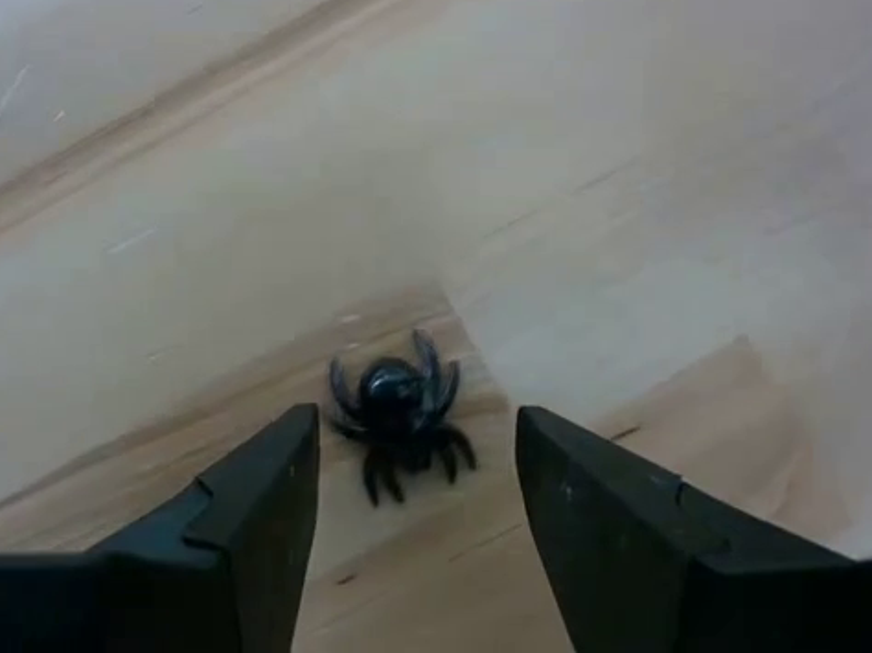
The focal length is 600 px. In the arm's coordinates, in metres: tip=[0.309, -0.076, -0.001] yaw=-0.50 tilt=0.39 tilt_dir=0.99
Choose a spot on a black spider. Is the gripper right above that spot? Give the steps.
Black spider: at (398, 411)
Where the gripper would land: (415, 425)
Offset right in the picture ≈ -0.004 m
Offset up in the picture ≈ 0.003 m
Picture right, in the arm's axes = (cos(yaw), sin(yaw)) = (cos(-0.50), sin(-0.50)) = (0.878, -0.479)
Picture up, in the arm's axes = (-sin(yaw), cos(yaw)) = (0.479, 0.878)
Move = offset right · picture right + offset up · picture up = -0.004 · (0.878, -0.479) + 0.003 · (0.479, 0.878) = (-0.002, 0.005) m
Goal = tip + move = (0.309, -0.076) + (-0.002, 0.005) = (0.307, -0.071) m
Length of the move = √((-0.002)² + 0.005²) = 0.005 m
Lined up (within 0.02 m)? 0.005 < 0.02, so yes
